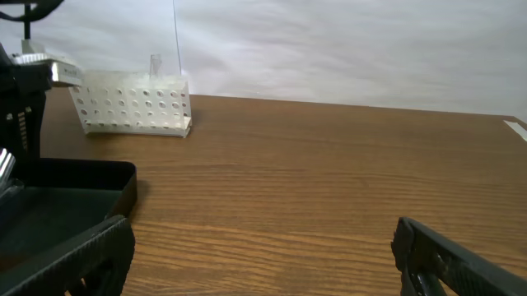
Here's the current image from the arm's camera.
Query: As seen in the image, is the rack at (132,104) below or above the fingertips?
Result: above
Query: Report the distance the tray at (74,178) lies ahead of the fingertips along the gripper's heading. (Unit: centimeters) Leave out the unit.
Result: 21
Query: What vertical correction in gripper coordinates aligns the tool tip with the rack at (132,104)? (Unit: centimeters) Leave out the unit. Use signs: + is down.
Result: 7
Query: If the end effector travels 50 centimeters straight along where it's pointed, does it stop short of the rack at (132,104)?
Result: nope
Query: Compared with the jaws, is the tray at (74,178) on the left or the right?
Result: left
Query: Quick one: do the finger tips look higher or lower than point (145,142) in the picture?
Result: lower
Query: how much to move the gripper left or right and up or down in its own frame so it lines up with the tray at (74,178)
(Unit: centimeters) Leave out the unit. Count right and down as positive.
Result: (-25, 12)
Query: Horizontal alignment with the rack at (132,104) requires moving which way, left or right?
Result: left
